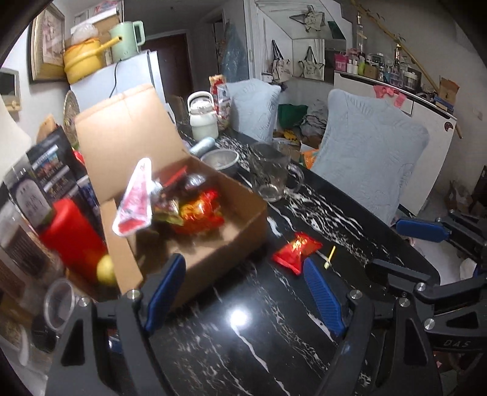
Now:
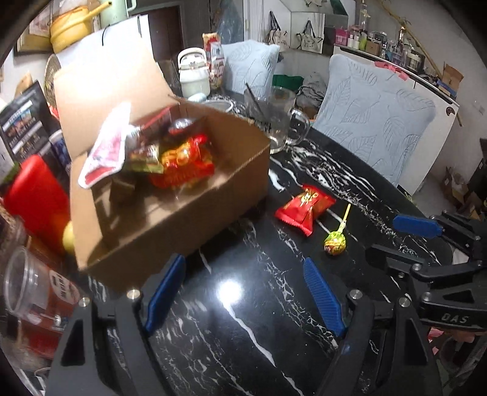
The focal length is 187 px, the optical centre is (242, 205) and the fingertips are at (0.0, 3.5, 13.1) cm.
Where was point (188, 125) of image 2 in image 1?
[202, 182]
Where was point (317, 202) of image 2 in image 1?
[305, 248]
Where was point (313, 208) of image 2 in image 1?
[302, 252]
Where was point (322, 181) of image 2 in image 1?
[314, 225]
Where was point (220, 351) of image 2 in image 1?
[228, 360]
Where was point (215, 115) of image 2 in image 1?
[224, 177]
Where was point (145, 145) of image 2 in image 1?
[166, 200]
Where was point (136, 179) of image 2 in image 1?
[158, 225]
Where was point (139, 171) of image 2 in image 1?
[162, 221]
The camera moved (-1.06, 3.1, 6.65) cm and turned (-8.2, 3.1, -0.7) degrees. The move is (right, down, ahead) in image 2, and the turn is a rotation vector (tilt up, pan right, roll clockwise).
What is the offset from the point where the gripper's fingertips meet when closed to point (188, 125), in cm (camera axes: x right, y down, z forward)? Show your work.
In image 1: (202, 182)
Lens distortion: too large to triangulate
Estimated depth ≈ 25.6 cm
Right of the camera ≈ -8.1 cm
Down from the camera ≈ -12.2 cm
Offset = (right, down, depth) − fingertips = (-8.1, -12.2, 25.6) − (0.0, 3.5, 13.1) = (-8.1, -15.7, 12.5) cm
Between the fingers? no
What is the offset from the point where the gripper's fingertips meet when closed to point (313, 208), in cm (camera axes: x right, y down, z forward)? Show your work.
In image 1: (302, 252)
Lens distortion: small
Corrected for the turn = (302, 252) rotated by (8.2, -3.1, 0.7) degrees = (289, 224)
Parallax in x = 289 − 313 = -24 px
Pixels from centre = 289 − 242 = 47 px
Depth = (focal length × move right − pixels from centre × move ahead) / parallax = (187 × (-1.06) − 47 × 6.65) / (-24) = (-198.22 − 312.55) / (-24) = -510.77 / (-24) = 21.3 cm
Right of the camera ≈ 8.5 cm
Down from the camera ≈ 0.3 cm
Offset = (right, down, depth) − fingertips = (8.5, 0.3, 21.3) − (0.0, 3.5, 13.1) = (8.5, -3.2, 8.2) cm
Between the fingers? no
